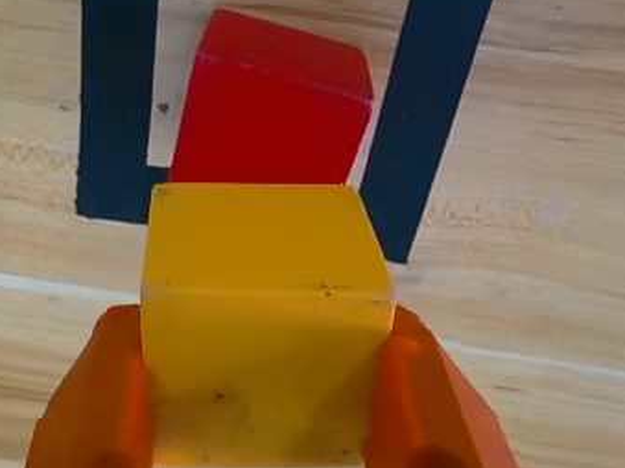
Q: distance camera the red cube at (271, 105)
Use millimeters.
A: 157 millimetres
Q: How far from the camera would you say point (203, 426) is in millimeters?
A: 127 millimetres
Q: Could you estimate how far point (436, 277) is from the camera in millimeters?
A: 228 millimetres
Q: At what distance from the camera does the plain matte yellow cube at (266, 315) appear in millimeters?
A: 116 millimetres
